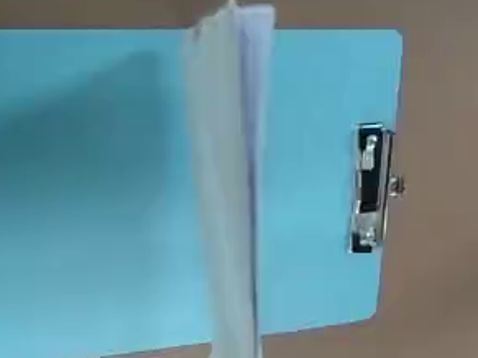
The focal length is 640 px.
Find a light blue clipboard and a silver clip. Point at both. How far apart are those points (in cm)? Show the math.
Light blue clipboard: at (43, 209), depth ≈ 40.3 cm
Silver clip: at (372, 188), depth ≈ 46.6 cm
Difference in the image plane ≈ 21.6 cm
Depth difference = 46.6 - 40.3 = 6.3 cm
Total distance = sqrt(difference in the image plane^2 + depth difference^2) = sqrt(21.6^2 + 6.3^2) = 22.5 cm
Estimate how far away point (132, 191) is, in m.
0.416
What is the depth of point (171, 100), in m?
0.399
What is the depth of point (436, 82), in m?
0.450
